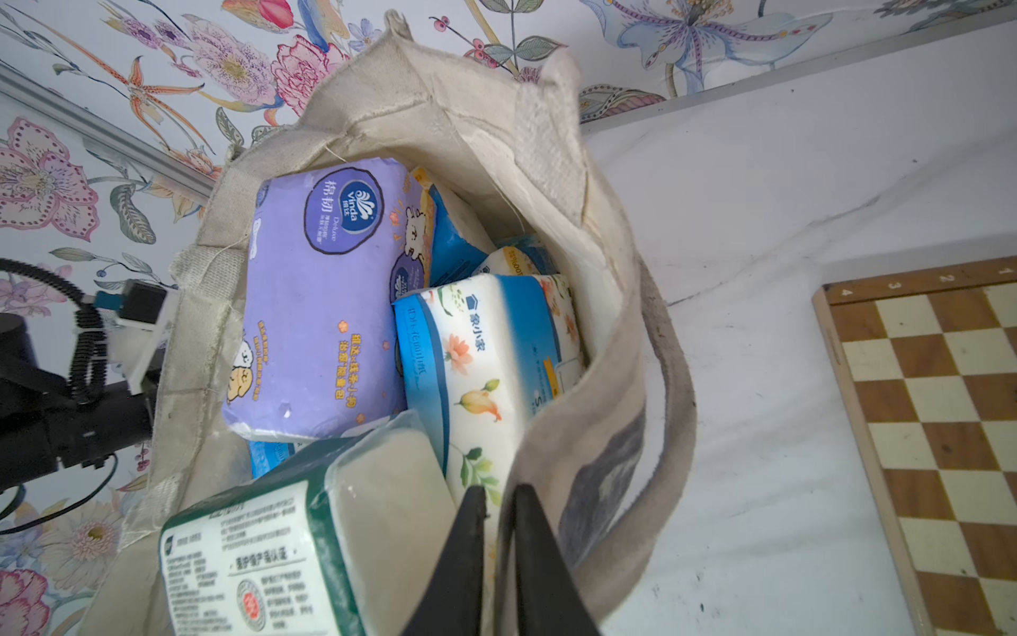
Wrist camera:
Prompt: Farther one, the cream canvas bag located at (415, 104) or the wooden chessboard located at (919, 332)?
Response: wooden chessboard

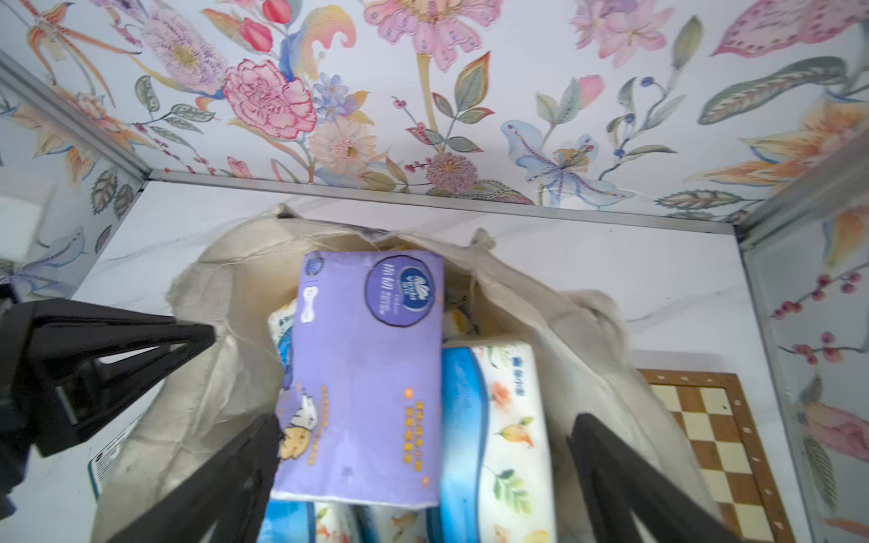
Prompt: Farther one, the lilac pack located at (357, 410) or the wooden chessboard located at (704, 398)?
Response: wooden chessboard

